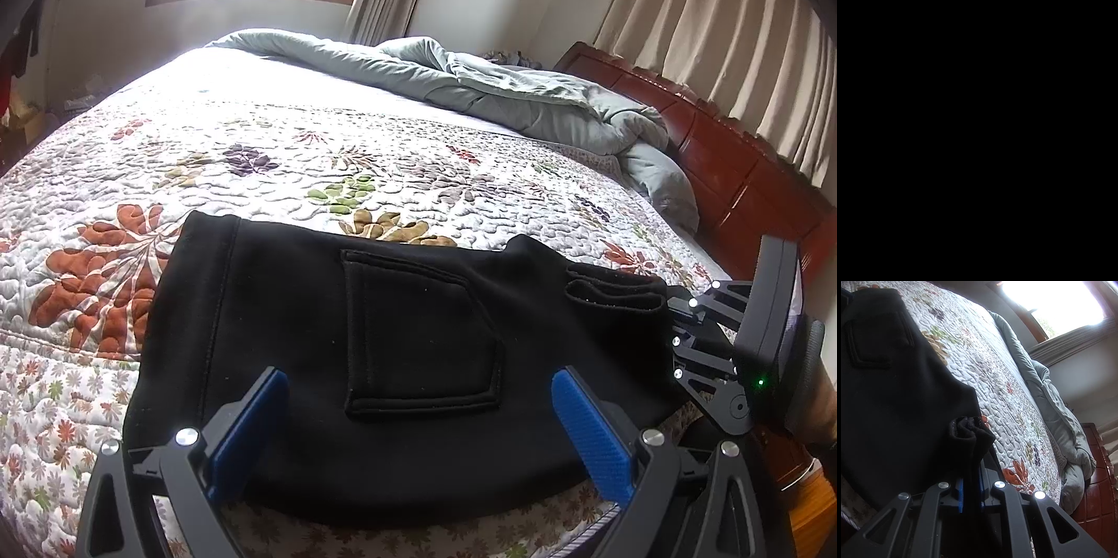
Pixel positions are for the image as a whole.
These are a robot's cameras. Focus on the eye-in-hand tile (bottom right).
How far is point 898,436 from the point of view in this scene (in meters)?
0.119

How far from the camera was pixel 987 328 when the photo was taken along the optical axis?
841 millimetres

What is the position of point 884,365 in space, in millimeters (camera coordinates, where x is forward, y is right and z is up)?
(121, -115, 69)

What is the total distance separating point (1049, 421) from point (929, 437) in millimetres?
872

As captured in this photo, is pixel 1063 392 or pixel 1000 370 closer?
pixel 1000 370

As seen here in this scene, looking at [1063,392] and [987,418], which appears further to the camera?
[1063,392]

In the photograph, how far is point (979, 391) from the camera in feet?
0.970

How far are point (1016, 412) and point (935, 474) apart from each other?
36.0 cm

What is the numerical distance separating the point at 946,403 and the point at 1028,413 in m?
0.494

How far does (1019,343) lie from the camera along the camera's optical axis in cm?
117.2

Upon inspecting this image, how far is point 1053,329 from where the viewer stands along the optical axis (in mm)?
1481

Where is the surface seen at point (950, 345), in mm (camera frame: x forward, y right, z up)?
(285, -69, 187)

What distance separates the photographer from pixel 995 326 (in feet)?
3.567

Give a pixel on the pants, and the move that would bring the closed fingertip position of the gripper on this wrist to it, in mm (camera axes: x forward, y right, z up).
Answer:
(885, 408), offset (-12, -94, 56)

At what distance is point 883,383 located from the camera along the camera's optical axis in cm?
11.8

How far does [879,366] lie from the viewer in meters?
0.115

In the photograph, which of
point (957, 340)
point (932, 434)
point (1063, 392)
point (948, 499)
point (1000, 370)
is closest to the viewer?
point (948, 499)

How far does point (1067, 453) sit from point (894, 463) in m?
0.926
